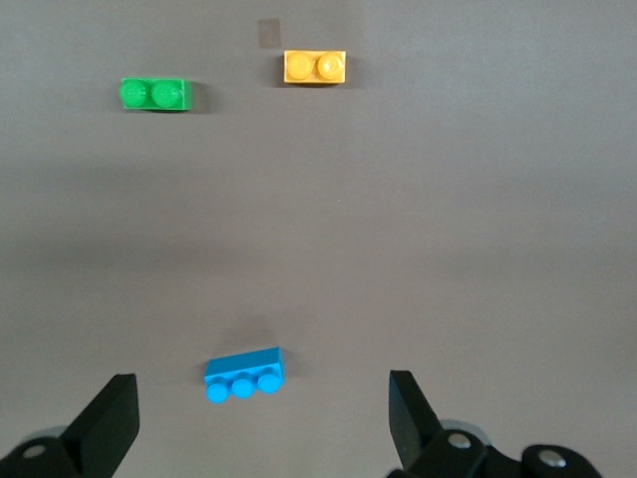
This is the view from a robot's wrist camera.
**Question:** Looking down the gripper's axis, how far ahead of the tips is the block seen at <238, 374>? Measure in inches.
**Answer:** About 13.6 inches.

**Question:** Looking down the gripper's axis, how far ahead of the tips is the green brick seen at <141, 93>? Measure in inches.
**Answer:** About 10.8 inches.

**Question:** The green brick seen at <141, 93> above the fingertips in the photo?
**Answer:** Yes.

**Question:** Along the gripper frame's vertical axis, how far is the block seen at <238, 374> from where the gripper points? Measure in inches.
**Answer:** You'd move 6.3 inches down.

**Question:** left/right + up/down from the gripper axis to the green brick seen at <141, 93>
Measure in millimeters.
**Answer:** It's 141 millimeters left and 164 millimeters up.

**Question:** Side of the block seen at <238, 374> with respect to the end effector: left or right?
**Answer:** That's left.

